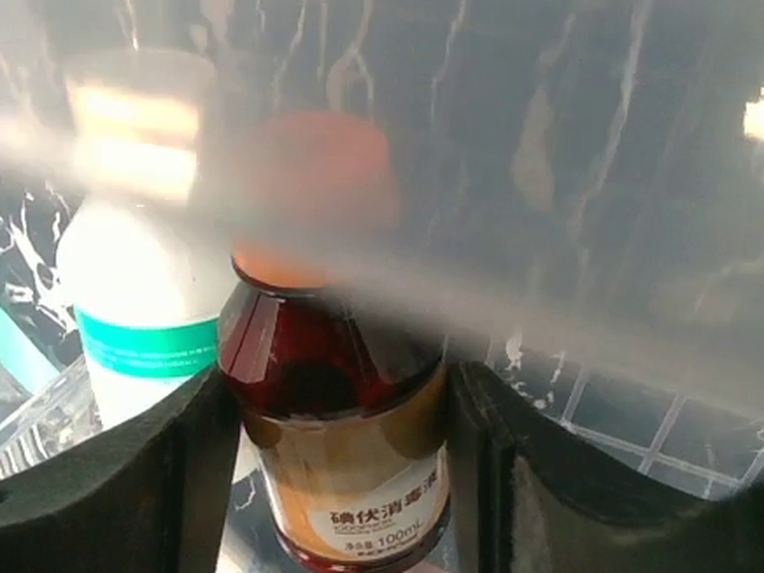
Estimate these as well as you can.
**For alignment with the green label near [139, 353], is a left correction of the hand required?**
yes

